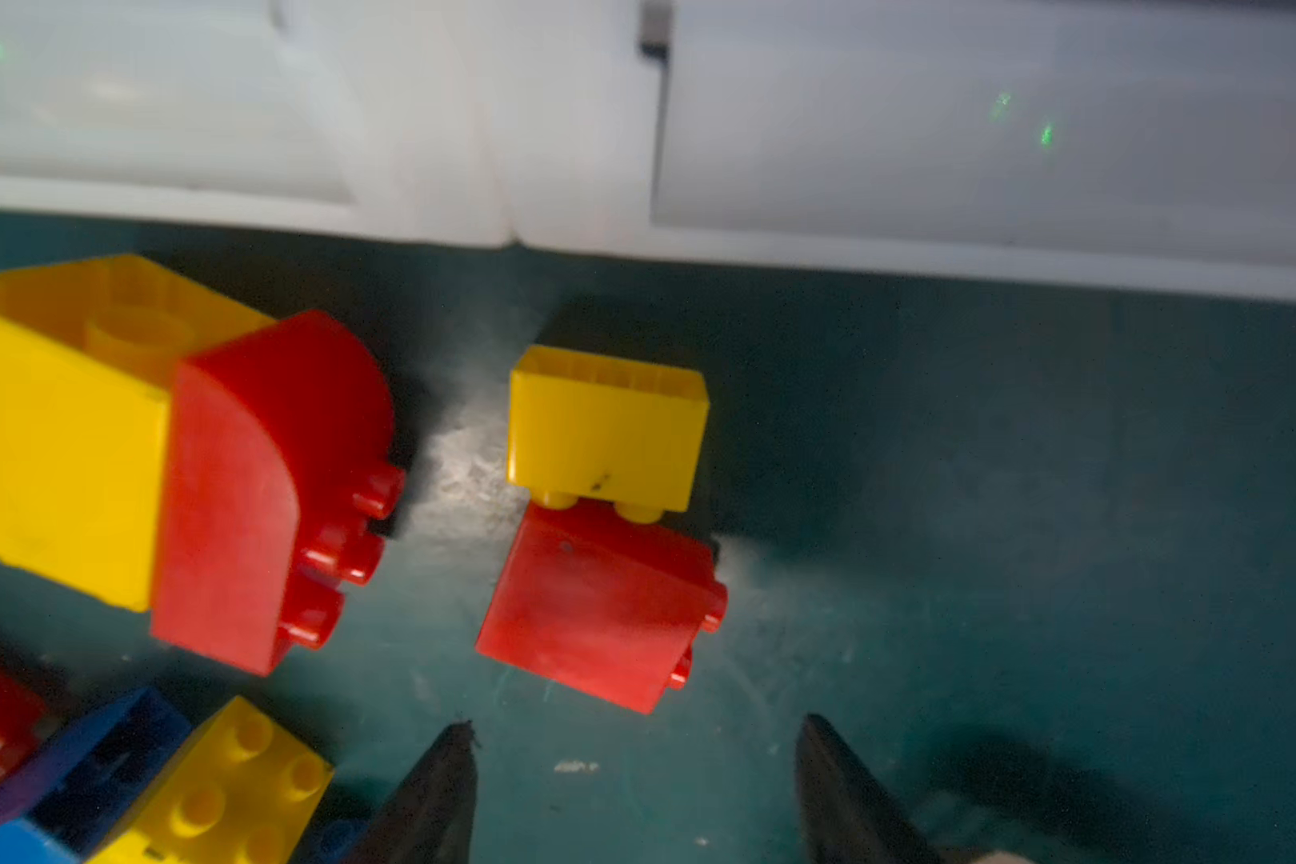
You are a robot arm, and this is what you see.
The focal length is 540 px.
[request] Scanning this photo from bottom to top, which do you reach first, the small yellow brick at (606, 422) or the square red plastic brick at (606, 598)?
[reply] the square red plastic brick
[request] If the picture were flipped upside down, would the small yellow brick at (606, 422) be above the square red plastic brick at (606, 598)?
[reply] no
